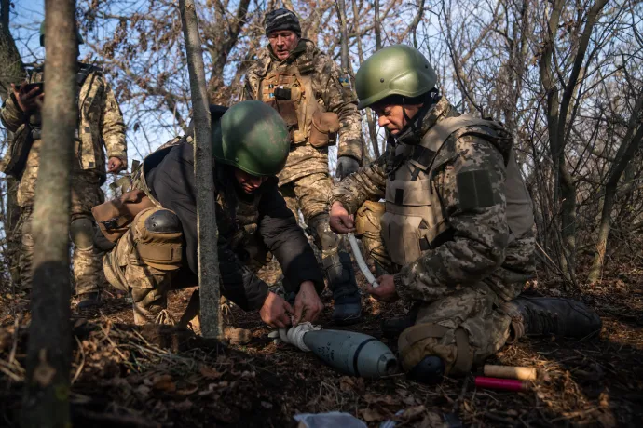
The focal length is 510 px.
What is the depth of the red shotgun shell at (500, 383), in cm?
232.6
